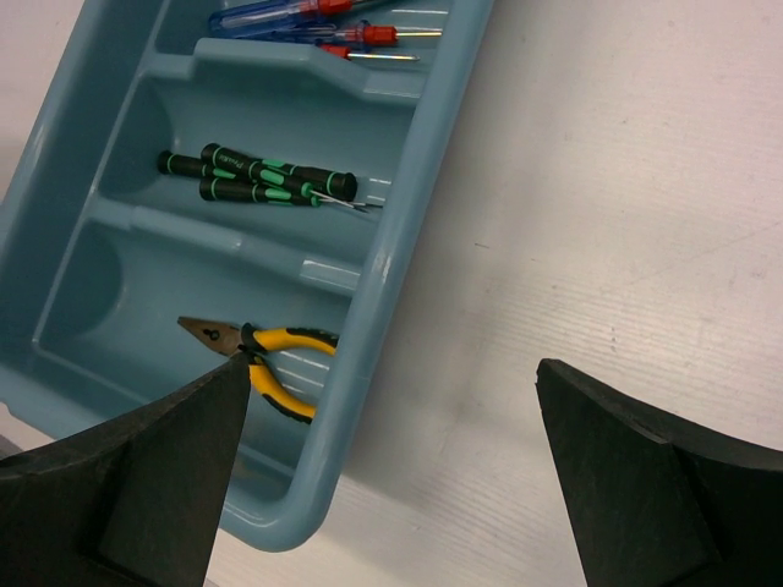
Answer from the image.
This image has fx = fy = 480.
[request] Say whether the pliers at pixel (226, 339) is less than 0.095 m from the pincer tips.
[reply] No.
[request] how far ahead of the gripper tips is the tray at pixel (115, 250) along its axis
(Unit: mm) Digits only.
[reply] 197
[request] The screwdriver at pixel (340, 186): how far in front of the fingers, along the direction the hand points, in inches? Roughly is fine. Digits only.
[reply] 7
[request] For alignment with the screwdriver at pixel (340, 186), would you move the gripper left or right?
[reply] left
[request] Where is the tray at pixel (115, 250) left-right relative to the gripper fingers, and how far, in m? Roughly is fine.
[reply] left 0.22
